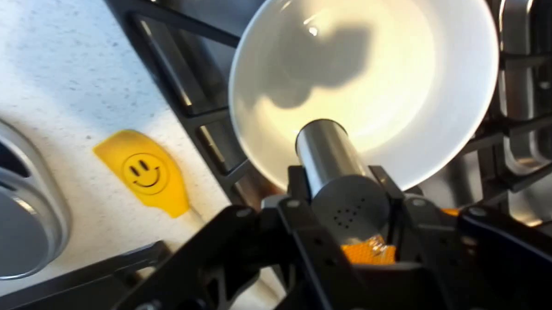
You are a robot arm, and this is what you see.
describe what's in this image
A black gripper holds a steel shaker over a white bowl or pan on a stove, with a yellow smiley spatula on the speckled counter to the left.

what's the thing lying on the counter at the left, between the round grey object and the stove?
A yellow spatula with a smiley face

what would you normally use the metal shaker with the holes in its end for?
It's for sprinkling salt or another seasoning onto food.

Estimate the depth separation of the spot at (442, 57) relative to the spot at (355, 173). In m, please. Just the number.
0.118

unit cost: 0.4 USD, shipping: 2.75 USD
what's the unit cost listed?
0.4 USD

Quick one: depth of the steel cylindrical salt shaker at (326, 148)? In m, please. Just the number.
0.161

